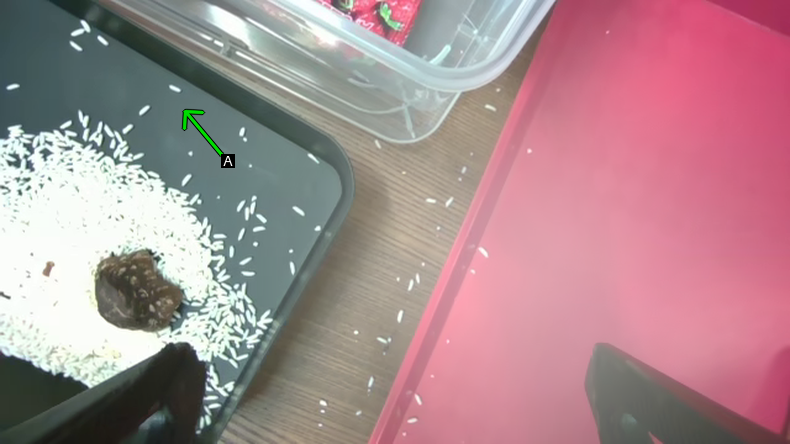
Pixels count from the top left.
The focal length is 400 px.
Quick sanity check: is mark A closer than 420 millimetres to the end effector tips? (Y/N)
Y
